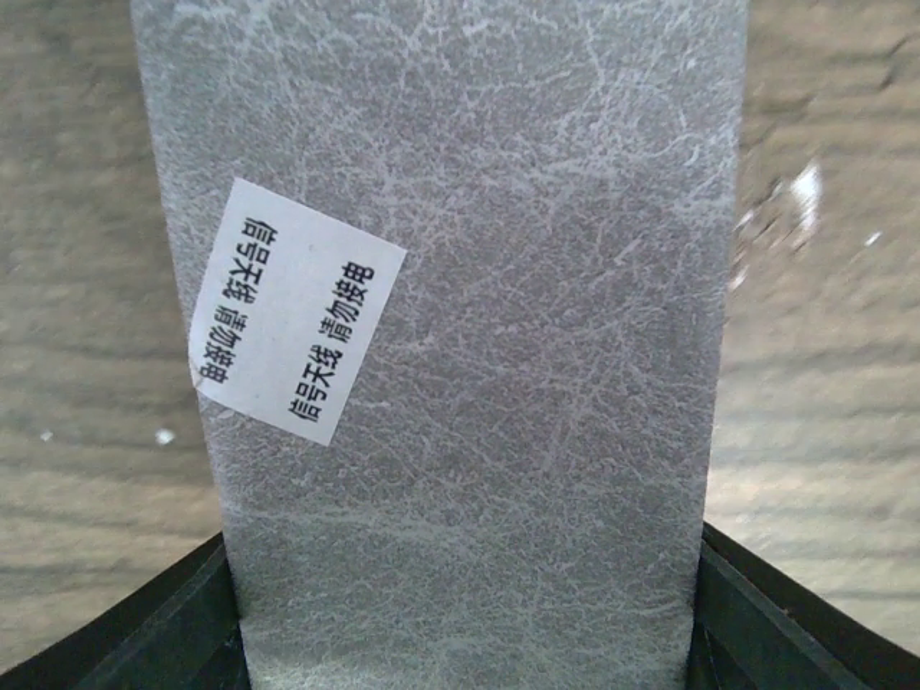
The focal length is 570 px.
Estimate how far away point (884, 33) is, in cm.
8.8
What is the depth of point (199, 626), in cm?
6.1
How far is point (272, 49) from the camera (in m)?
0.057
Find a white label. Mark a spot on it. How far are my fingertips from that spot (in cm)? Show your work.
Where the fingertips would meet: pixel (469, 555), depth ≈ 9.5 cm
White label: pixel (295, 312), depth ≈ 6.4 cm
Ahead = object depth - fingertip depth = 6.4 - 9.5 = -3.1 cm
Right of the fingertips ≈ -2.0 cm
Down from the fingertips ≈ -3.9 cm
Total distance = √(ahead² + right² + down²) = √((-3.1)² + (-2.0)² + (-3.9)²) = 5.4 cm
